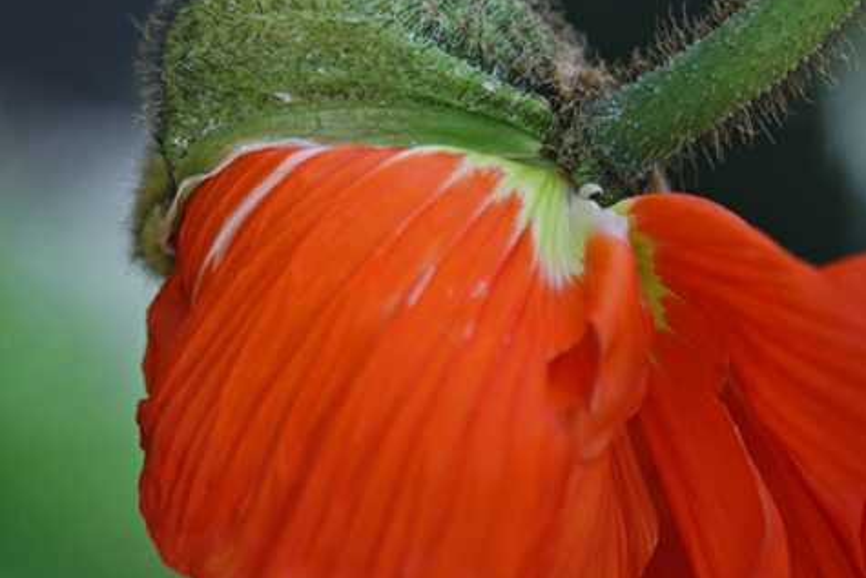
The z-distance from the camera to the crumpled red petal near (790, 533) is 0.10 m.
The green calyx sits 0.10 m from the camera.
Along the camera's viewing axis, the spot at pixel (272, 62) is 0.10 m out.
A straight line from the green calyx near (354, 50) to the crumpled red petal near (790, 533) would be 0.03 m long.
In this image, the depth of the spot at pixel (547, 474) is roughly 0.08 m.
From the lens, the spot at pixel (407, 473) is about 0.08 m away.
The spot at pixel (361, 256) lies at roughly 0.09 m from the camera.
